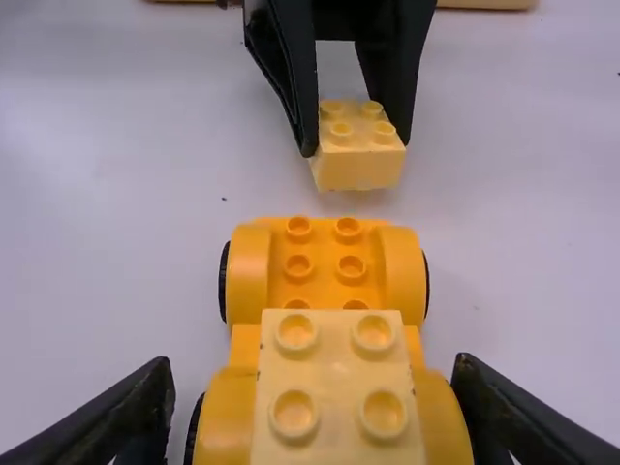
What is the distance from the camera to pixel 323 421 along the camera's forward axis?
0.069 metres

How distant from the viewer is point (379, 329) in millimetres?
83

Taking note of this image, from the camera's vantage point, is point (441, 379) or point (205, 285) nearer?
point (441, 379)

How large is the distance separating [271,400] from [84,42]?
12.37 inches

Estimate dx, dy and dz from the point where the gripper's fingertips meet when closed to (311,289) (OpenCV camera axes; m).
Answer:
(-0.001, -0.020, 0.015)

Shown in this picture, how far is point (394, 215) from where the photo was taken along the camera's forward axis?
163 mm

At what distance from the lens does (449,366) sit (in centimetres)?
11.8

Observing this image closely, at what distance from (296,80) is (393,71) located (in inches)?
1.57

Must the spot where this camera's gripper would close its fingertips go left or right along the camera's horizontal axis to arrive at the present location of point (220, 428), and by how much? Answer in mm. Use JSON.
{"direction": "left", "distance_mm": 18}

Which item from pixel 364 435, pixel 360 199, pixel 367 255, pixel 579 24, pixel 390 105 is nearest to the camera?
pixel 364 435

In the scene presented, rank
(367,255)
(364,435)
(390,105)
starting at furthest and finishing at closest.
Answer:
(390,105), (367,255), (364,435)

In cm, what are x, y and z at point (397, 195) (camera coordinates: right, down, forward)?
(3.9, -1.9, 17.2)

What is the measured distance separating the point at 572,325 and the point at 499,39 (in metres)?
0.262

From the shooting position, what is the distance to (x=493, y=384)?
0.074 metres

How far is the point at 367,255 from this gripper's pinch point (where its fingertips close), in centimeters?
4.0

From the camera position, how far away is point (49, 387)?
11.1 cm

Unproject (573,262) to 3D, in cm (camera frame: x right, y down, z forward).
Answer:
(10.3, 1.0, 14.8)

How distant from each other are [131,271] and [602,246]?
186mm

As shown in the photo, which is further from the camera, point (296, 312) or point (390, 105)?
point (390, 105)

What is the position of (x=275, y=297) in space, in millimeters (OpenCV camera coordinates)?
(-10, 17, 107)

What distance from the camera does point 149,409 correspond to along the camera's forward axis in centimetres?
8.1

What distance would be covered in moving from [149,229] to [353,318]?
106mm

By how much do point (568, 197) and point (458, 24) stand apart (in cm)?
21.9

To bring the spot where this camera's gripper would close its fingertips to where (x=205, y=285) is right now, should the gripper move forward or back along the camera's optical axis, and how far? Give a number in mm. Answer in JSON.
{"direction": "forward", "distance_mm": 42}

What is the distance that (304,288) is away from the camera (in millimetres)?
110

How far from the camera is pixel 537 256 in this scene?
15.0 cm

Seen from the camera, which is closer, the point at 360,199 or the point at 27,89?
the point at 360,199
